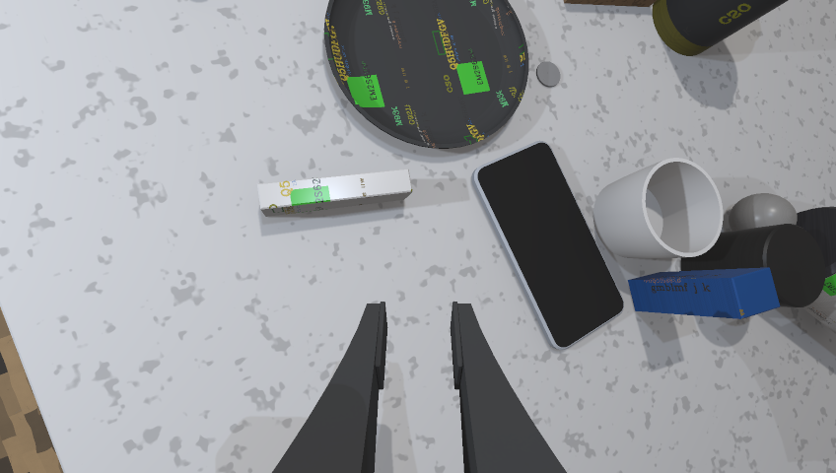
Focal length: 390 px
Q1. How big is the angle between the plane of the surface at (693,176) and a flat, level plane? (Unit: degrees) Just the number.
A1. 89

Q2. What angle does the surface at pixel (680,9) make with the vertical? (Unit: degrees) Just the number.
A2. 0

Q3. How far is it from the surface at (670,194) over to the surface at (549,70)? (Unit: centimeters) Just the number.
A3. 13.7

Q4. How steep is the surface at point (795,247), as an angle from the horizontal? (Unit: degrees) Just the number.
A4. 0

